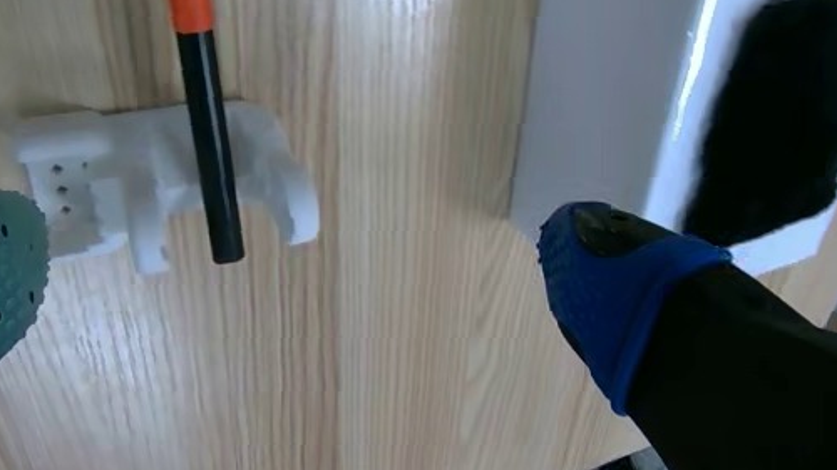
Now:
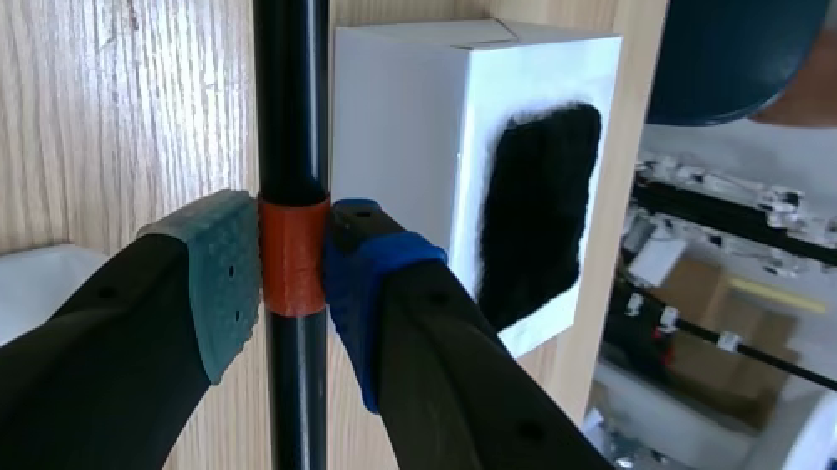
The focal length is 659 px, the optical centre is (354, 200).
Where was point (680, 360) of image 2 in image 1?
out of view
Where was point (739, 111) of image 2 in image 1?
out of view
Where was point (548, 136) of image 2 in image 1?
[827, 16]
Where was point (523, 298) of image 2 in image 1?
[751, 220]
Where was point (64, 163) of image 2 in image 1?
[238, 15]
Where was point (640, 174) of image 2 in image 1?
out of view
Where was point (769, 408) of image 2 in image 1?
out of view
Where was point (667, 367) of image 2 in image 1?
out of view
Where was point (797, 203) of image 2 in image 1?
out of view
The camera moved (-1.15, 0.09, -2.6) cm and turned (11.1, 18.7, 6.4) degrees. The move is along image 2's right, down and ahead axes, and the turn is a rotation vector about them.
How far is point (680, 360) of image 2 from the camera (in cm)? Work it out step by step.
In image 1: out of view, so can't triangulate
Depth by eye ≈ 204.7 cm
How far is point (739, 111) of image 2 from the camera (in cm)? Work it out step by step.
In image 1: out of view, so can't triangulate
Depth by eye ≈ 49.9 cm
